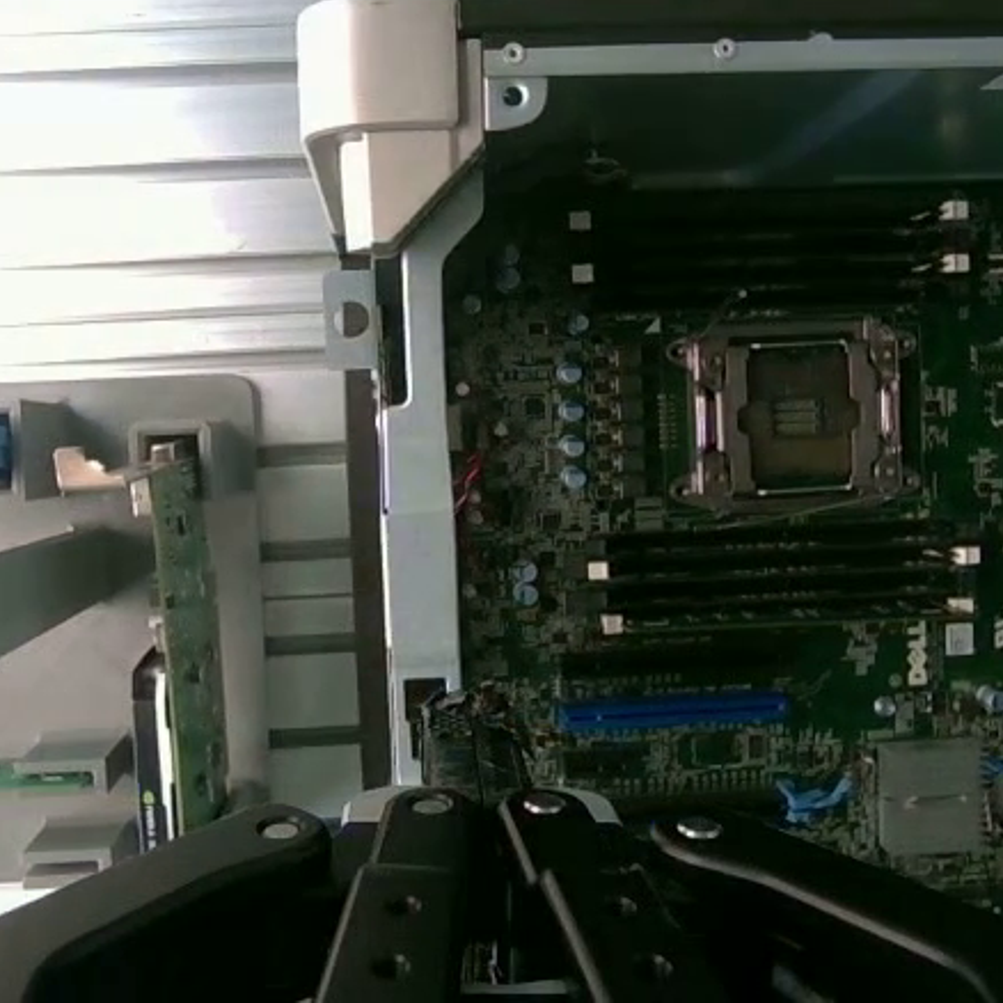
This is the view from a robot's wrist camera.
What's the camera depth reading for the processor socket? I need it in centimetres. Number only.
36.1
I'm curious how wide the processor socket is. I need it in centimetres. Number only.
8.4
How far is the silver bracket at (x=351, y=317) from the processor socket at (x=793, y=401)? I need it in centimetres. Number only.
21.4
